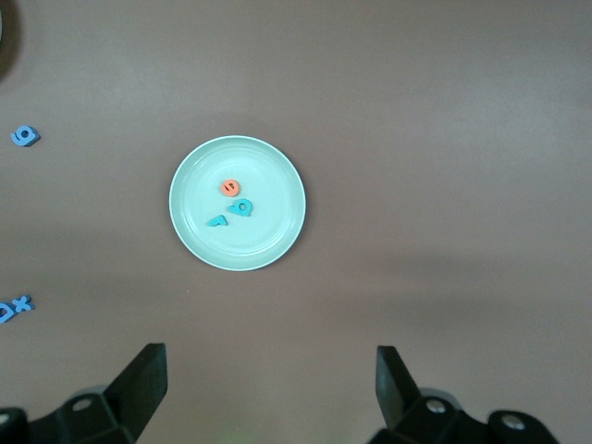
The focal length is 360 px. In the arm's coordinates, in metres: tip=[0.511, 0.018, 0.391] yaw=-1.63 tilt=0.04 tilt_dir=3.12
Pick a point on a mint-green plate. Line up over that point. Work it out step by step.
Mint-green plate: pixel (255, 240)
Spot straight below the gripper: (288, 224)
Gap right in the picture: about -0.051 m
Gap up in the picture: about -0.023 m
Picture right, in the arm's axes = (cos(yaw), sin(yaw)) = (cos(-1.63), sin(-1.63)) = (-0.059, -0.998)
Picture up, in the arm's axes = (-sin(yaw), cos(yaw)) = (0.998, -0.059)
Move = gap right * picture right + gap up * picture up = -0.051 * (-0.059, -0.998) + (-0.023) * (0.998, -0.059) = (-0.020, 0.052) m
Target = tip + move = (0.511, 0.018) + (-0.020, 0.052) = (0.491, 0.070) m
Distance to move = sqrt((-0.020)^2 + 0.052^2) = 0.056 m
Already lined up (within 0.02 m)? 0.056 >= 0.02, so no
